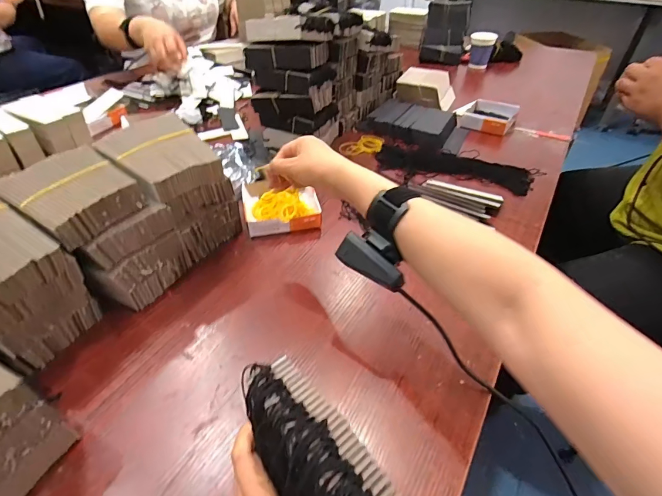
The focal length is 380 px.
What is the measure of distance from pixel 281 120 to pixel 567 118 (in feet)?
2.21

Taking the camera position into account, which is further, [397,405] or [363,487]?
[397,405]

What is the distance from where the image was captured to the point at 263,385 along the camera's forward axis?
9.51 inches

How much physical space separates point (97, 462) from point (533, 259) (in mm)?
395

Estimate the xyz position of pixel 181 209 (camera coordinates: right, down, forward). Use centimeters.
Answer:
(-18.6, -4.8, 47.2)

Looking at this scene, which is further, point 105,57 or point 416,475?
point 105,57

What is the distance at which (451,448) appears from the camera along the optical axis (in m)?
0.34

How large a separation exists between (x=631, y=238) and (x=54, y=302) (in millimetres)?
973

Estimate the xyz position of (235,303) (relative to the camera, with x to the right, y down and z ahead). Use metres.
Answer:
(-0.118, 0.069, 0.467)

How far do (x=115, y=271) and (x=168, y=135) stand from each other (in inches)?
7.80

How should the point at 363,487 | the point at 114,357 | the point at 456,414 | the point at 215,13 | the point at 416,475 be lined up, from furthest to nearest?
the point at 215,13, the point at 114,357, the point at 456,414, the point at 416,475, the point at 363,487

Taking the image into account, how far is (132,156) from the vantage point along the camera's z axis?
456 millimetres

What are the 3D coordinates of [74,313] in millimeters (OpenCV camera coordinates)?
(-278, 71, 410)

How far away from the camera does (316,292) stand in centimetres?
49.3

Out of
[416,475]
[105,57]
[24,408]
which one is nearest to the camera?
[24,408]

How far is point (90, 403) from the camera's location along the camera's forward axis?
1.200 feet

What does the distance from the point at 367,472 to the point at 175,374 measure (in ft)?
0.85

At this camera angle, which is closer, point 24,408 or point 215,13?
point 24,408

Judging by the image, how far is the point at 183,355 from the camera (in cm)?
41.0

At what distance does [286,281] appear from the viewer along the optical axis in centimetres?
50.2

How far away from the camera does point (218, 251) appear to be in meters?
0.54

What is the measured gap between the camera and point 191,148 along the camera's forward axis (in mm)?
476

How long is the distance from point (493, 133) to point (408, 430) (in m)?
0.71
